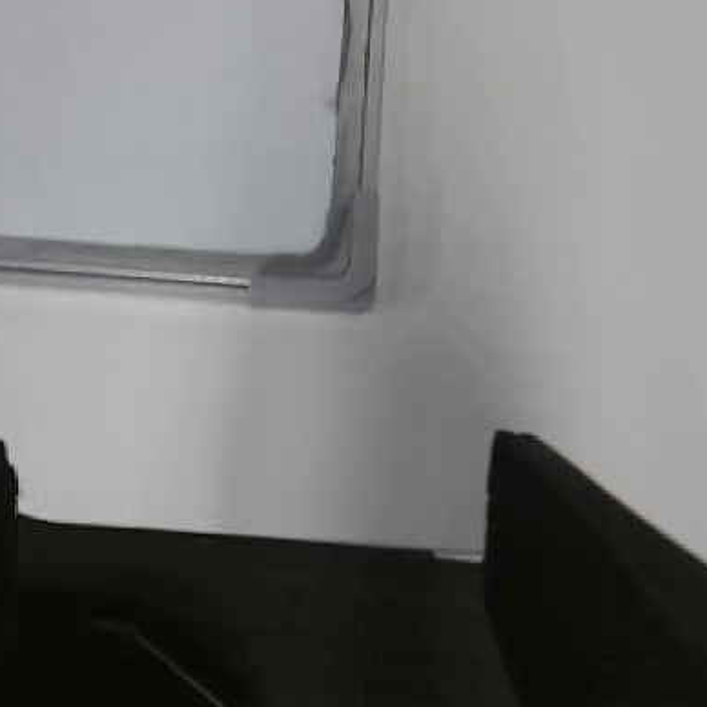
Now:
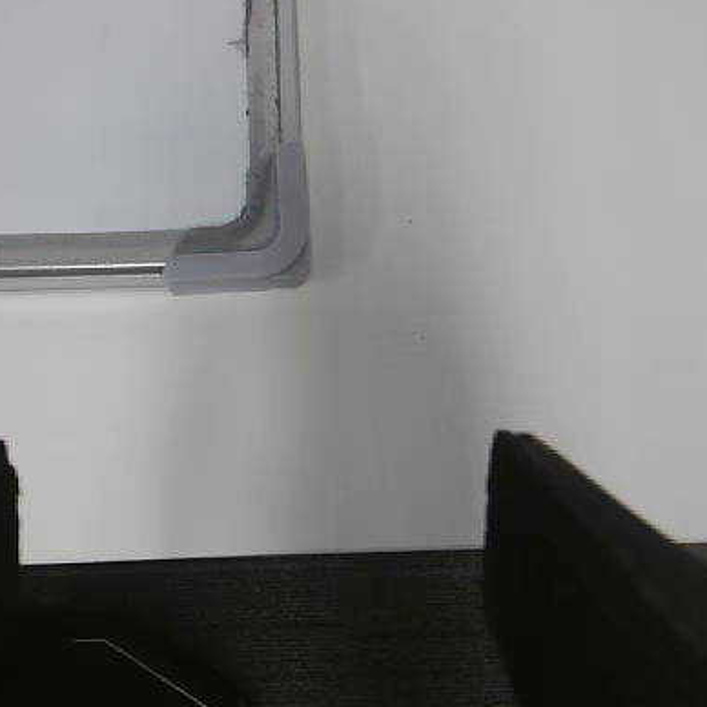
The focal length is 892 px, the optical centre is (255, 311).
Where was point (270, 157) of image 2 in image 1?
[349, 202]
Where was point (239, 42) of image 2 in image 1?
[331, 102]
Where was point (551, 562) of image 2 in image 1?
on the gripper
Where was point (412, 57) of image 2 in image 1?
[479, 127]
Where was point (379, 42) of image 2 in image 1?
[452, 111]
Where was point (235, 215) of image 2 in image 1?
[314, 246]
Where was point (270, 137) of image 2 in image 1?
[351, 185]
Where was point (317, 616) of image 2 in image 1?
[326, 629]
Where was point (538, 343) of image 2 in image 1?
[563, 386]
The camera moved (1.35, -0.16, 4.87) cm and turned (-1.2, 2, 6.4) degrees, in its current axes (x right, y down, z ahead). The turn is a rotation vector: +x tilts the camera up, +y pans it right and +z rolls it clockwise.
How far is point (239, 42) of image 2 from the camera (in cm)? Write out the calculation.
Same point in image 1: (331, 102)
Lens distortion: small
With the camera's turn undone = (331, 102) rotated by (1.2, -2, -6.4) degrees = (275, 77)
Parallax in x = 275 − 239 = 36 px
Pixels from centre = 275 − 255 = 20 px
Depth = (focal length × move right − pixels from centre × move ahead) ÷ parallax = (892 × 1.35 − 20 × 4.87) ÷ 36 = (1204.2 − 97.4) ÷ 36 = 1106.8 ÷ 36 = 30.7 cm
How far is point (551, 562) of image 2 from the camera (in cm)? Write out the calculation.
Same point in image 1: it moves with the camera, so can't triangulate
Depth by eye ≈ 9.5 cm
